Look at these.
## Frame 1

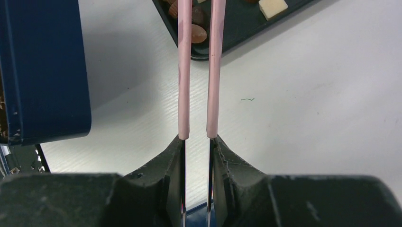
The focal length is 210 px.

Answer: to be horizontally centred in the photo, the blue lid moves right.
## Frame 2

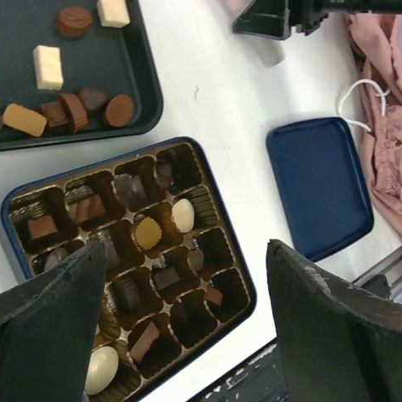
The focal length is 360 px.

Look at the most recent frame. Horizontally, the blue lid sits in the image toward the right.
